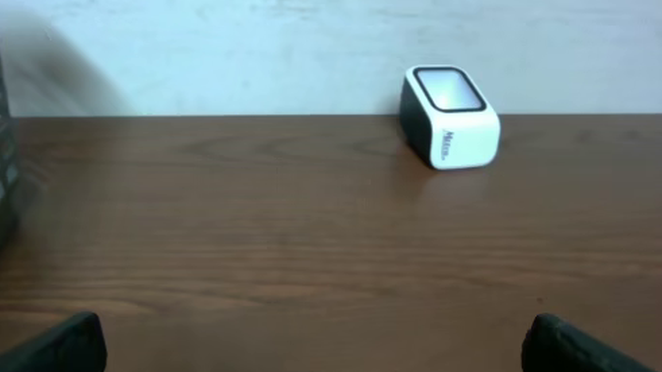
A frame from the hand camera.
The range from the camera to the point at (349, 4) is 56 cm.
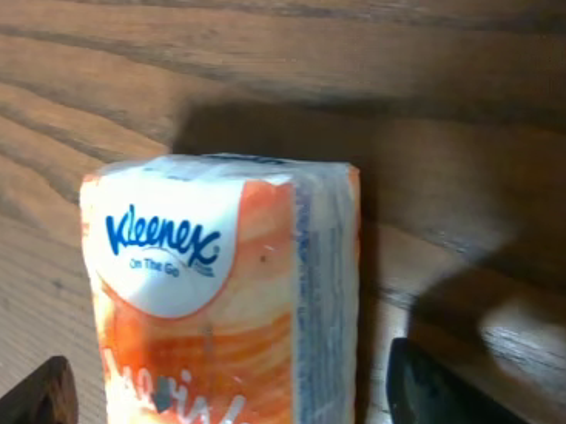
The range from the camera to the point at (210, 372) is 8 cm.
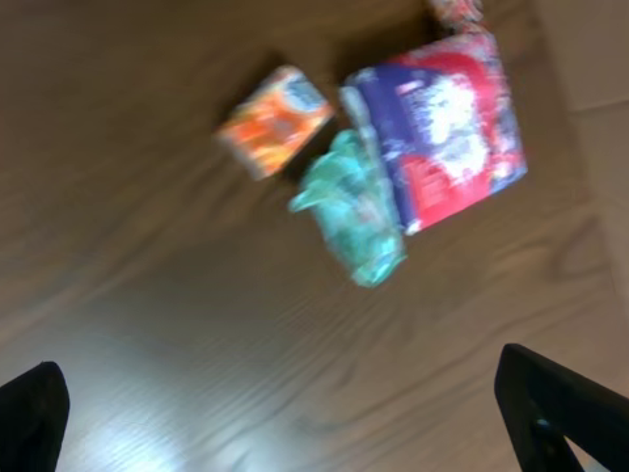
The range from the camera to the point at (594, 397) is 7 cm.
